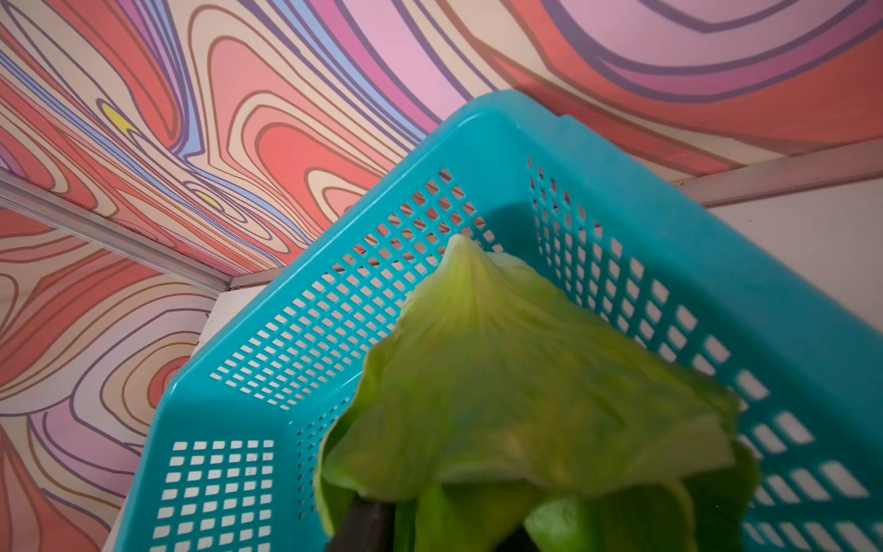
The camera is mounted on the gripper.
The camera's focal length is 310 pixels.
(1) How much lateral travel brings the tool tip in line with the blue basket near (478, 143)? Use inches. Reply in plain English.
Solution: To line the gripper up with the blue basket near (478, 143), it needs to move 1.1 in to the right.
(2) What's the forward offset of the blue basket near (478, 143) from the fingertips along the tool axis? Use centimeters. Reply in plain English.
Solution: The approach-axis offset between the TCP and the blue basket near (478, 143) is 12.5 cm.
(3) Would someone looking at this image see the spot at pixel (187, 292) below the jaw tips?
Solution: No.
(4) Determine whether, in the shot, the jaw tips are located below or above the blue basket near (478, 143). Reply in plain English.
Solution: In the shot, the jaw tips are below the blue basket near (478, 143).
